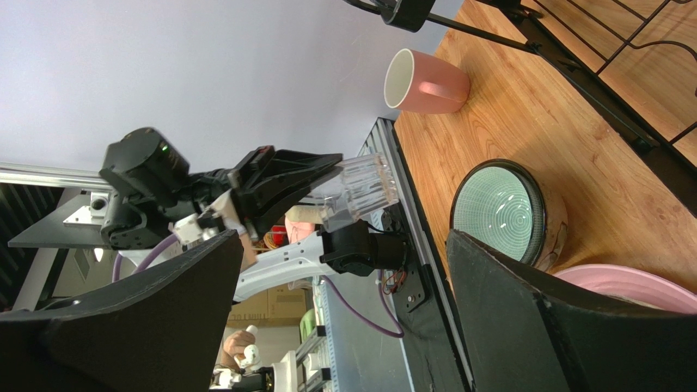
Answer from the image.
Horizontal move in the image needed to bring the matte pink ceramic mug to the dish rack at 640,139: right.
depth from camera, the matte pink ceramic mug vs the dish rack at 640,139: farther
